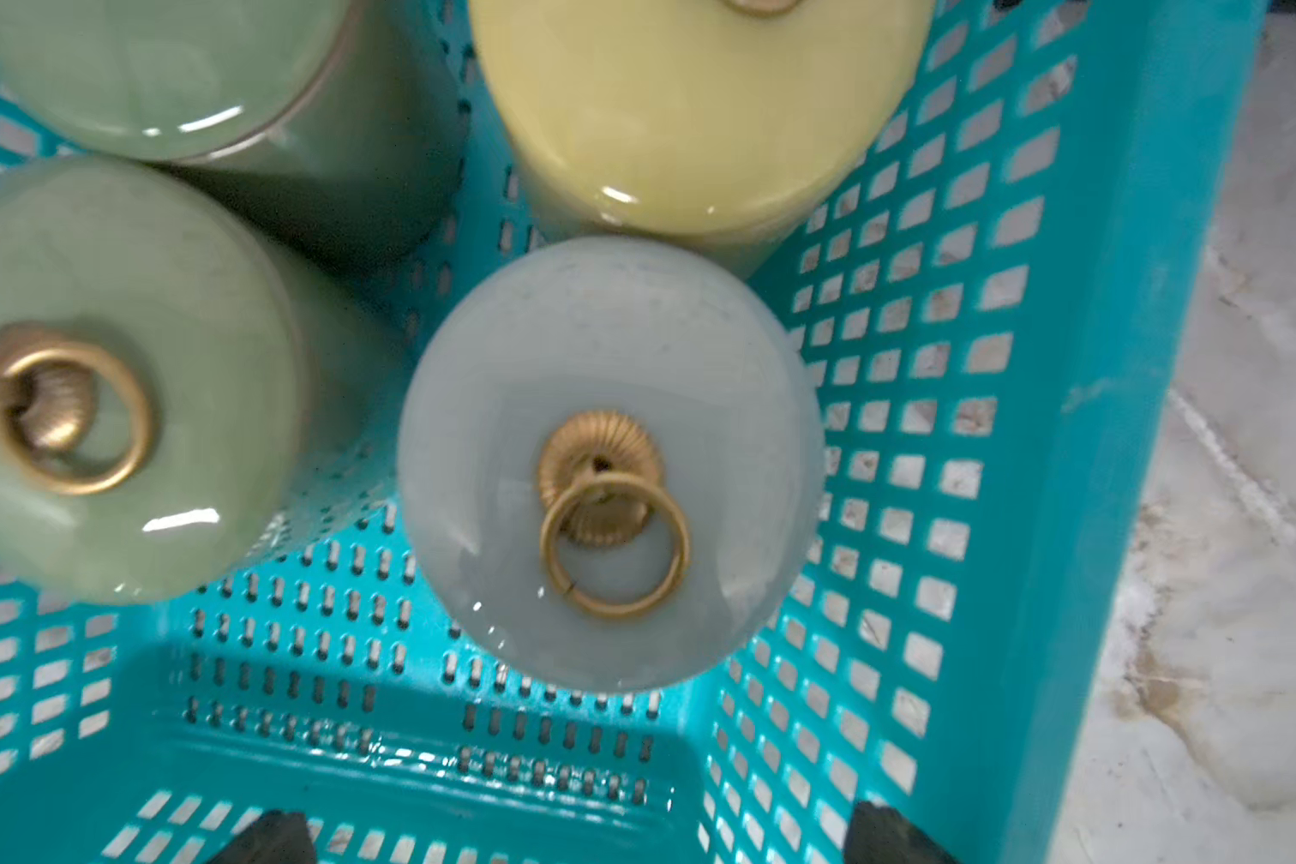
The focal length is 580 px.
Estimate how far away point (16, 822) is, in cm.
16.3
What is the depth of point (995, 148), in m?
0.11
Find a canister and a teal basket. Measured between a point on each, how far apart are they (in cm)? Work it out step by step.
Canister: pixel (151, 389), depth ≈ 10.1 cm
Teal basket: pixel (579, 857), depth ≈ 19.2 cm
Gap across the image ≈ 14.8 cm
Depth gap = 19.2 - 10.1 = 9.1 cm
Distance = sqrt(gap across the image^2 + depth gap^2) = sqrt(14.8^2 + 9.1^2) = 17.4 cm
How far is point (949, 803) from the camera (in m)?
0.10
